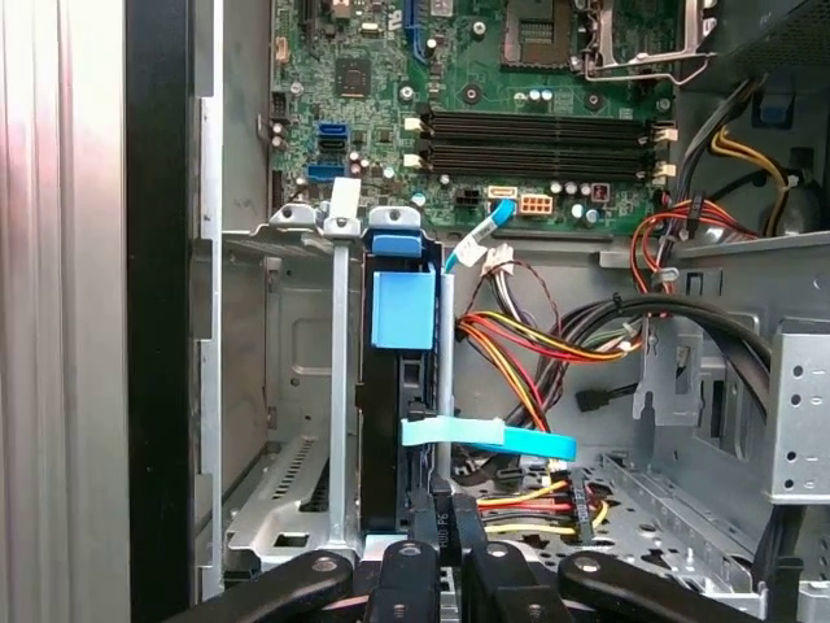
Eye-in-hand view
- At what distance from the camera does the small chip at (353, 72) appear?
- 303 millimeters or so.
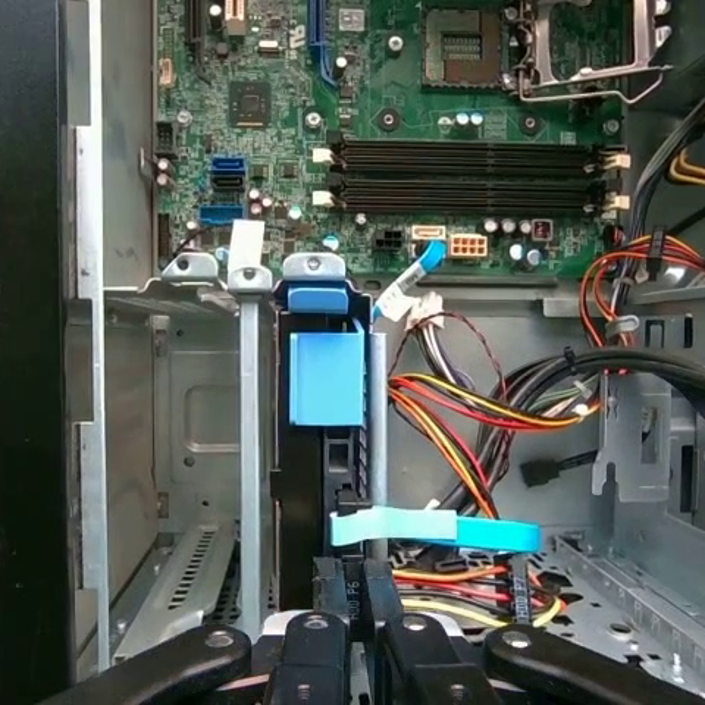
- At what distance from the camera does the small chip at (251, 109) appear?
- 295 millimeters or so.
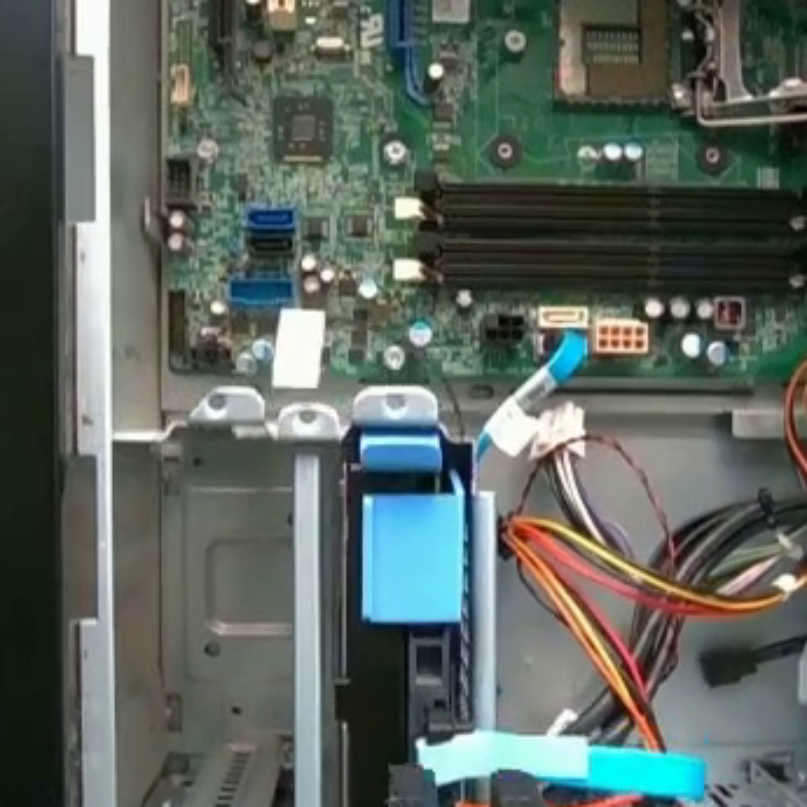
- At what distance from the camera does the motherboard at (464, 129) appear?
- 325 millimeters or so.
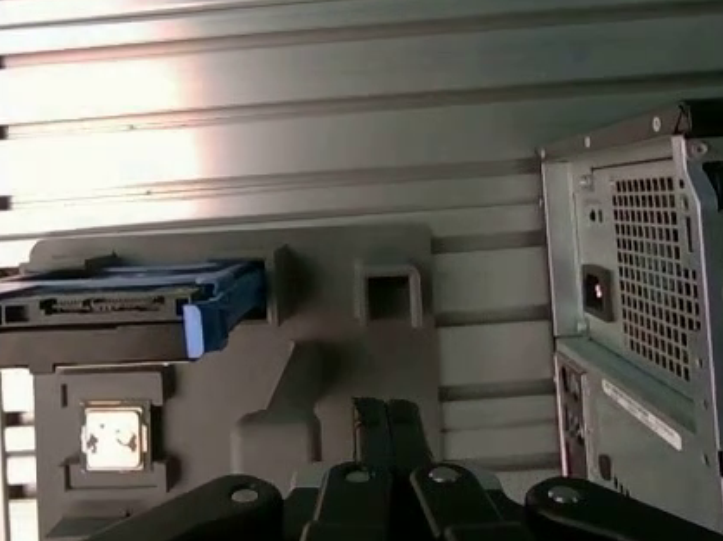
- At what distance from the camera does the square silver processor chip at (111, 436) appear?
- 353 millimeters or so.
